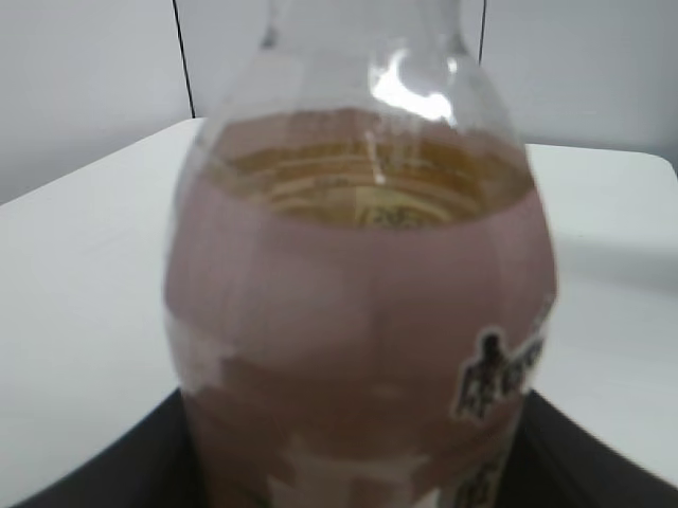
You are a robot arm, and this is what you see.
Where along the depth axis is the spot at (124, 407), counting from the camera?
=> ~0.220 m.
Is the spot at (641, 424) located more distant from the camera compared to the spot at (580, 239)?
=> No.
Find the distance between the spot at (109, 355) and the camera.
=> ~0.248 m.
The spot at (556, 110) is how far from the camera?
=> ~0.495 m.
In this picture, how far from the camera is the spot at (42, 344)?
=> ~0.256 m.
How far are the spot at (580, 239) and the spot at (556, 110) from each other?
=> ~0.202 m.
